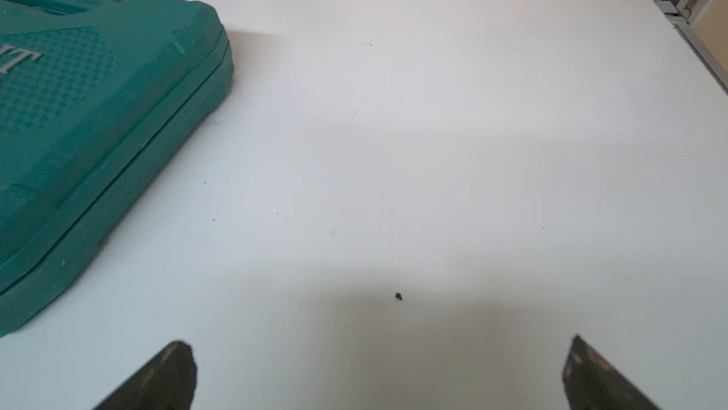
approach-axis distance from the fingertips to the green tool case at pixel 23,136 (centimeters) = 8
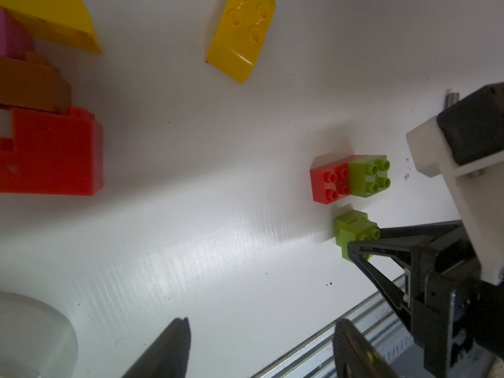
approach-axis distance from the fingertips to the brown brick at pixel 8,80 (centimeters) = 5
